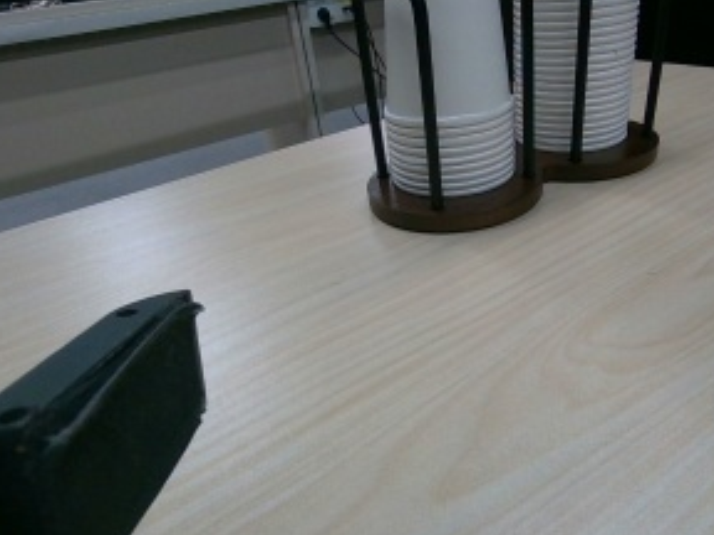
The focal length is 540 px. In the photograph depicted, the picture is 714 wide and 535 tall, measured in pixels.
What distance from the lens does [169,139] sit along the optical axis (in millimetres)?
1514

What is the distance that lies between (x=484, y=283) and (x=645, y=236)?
0.090 meters

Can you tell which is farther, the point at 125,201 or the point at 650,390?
the point at 125,201

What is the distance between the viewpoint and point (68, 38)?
4.336 ft

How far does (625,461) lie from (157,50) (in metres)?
1.505

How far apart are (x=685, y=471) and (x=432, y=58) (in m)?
0.212

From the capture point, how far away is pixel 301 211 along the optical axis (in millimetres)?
338

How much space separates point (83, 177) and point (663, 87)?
1410mm

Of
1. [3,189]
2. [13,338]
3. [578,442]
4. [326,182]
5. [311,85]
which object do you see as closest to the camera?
[578,442]

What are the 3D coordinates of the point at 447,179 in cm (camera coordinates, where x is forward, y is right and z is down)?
(29.1, 5.0, -4.8)

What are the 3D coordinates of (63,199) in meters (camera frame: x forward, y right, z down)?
(1.478, -0.756, -0.178)

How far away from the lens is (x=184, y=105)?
4.875 ft

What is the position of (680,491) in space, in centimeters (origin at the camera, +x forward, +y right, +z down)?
(13.7, 8.8, 6.2)

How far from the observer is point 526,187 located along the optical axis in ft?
0.973

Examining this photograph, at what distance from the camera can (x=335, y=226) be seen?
12.29 inches

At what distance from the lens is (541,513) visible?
0.140 m

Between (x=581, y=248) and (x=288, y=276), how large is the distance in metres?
0.145

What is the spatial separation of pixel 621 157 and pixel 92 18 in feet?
4.346

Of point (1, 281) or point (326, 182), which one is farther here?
point (326, 182)

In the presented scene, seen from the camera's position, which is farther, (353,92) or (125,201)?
(353,92)

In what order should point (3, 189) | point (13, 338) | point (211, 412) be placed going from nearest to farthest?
1. point (211, 412)
2. point (13, 338)
3. point (3, 189)

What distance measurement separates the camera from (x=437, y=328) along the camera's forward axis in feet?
0.713

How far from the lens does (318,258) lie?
0.925 ft
